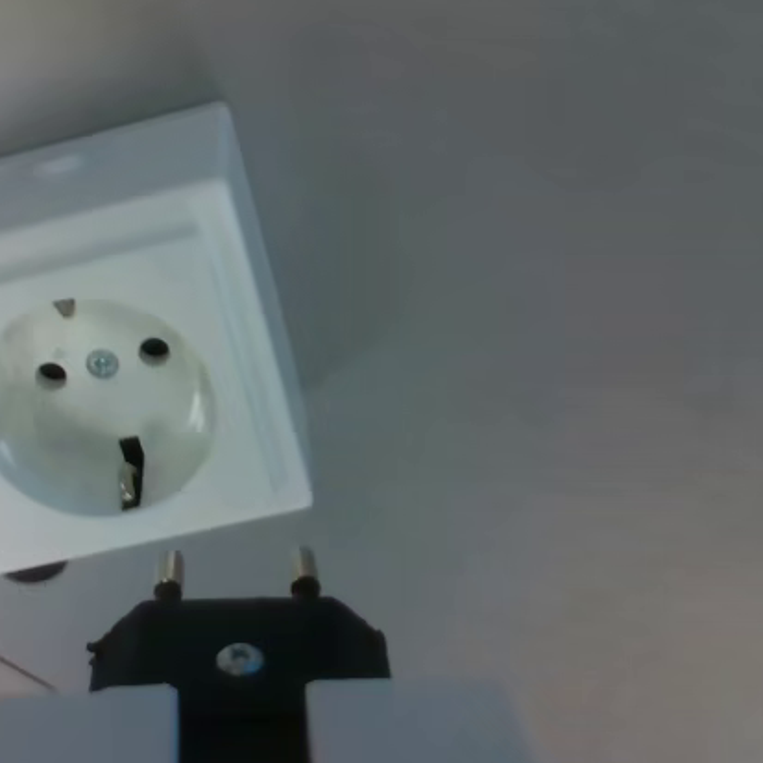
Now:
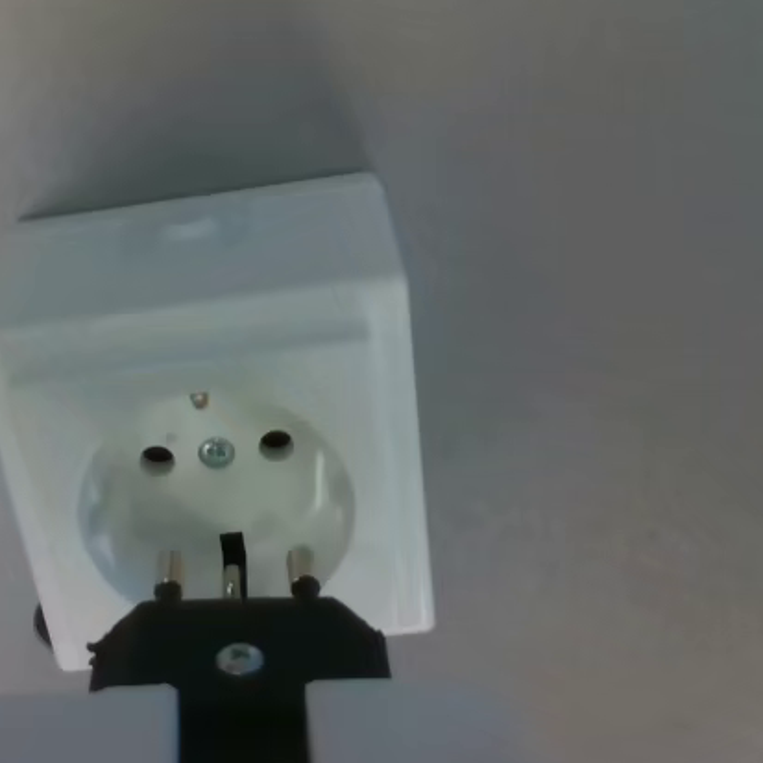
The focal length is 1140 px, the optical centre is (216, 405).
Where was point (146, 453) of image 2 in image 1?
[41, 370]
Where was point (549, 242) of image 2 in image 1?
[397, 150]
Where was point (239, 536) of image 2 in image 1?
[135, 440]
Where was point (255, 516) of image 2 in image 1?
[146, 420]
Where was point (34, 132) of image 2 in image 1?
out of view
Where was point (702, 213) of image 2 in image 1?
[532, 107]
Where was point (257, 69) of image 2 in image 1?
[108, 17]
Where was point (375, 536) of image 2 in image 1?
[238, 418]
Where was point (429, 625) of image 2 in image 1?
[308, 503]
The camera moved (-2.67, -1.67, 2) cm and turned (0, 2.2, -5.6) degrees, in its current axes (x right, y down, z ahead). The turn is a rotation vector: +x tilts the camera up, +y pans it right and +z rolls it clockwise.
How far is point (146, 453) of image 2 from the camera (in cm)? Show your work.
Same point in image 1: (41, 370)
Lens distortion: small
Without the rotation = (41, 370) rotated by (0, -2.2, 5.6) degrees = (0, 351)
Parallax in x = 0 - 146 = -146 px
Pixels from centre = 0 - 216 = -216 px
Depth = (focal length · move right - pixels from centre · move ahead) / parallax = (1140 · (-2.67) - (-216) · 2) / (-146) = (-3043.8 - (-432)) / (-146) = -2611.8 / (-146) = 17.9 cm
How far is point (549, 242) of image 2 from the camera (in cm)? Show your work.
Same point in image 1: (397, 150)
Lens distortion: small
Without the rotation = (397, 150) rotated by (0, -2.2, 5.6) degrees = (376, 168)
Parallax in x = 376 - 549 = -173 px
Pixels from centre = 376 - 216 = 160 px
Depth = (focal length · move right - pixels from centre · move ahead) / parallax = (1140 · (-2.67) - 160 · 2) / (-173) = (-3043.8 - 320) / (-173) = -3363.8 / (-173) = 19.4 cm
